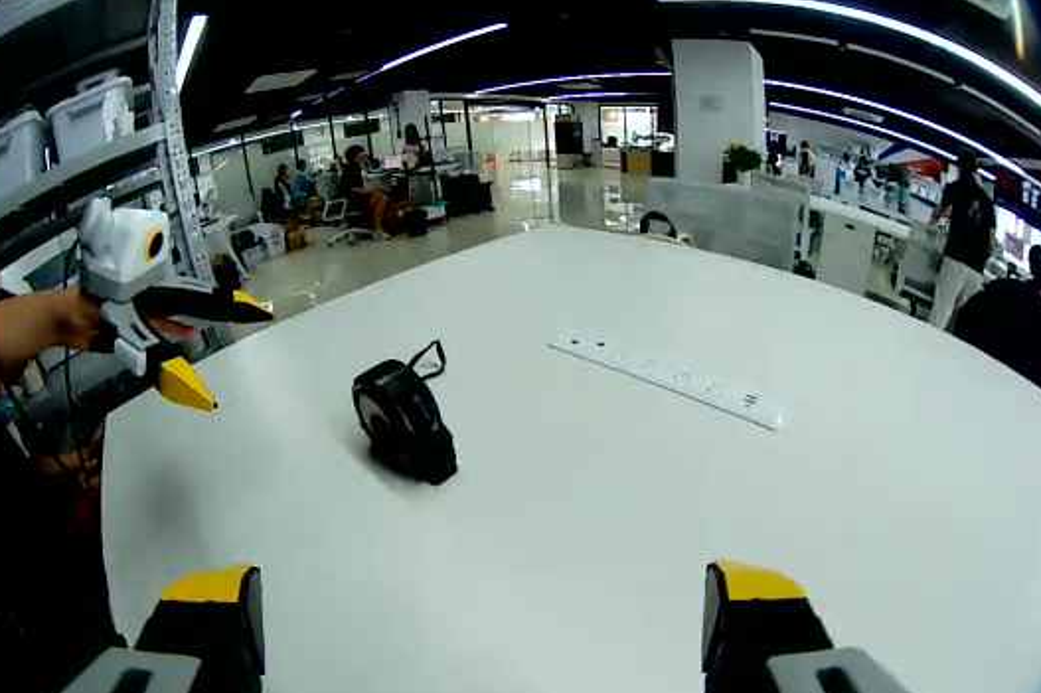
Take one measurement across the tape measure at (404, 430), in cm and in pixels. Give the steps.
Physical size ≈ 9.9 cm
Edge pixels: (397, 360), (409, 476)
Size in pixels = √((409 - 397)² + (476 - 360)²) = 117 px
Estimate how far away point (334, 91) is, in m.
4.918
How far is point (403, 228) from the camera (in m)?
4.380
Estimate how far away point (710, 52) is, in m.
3.330
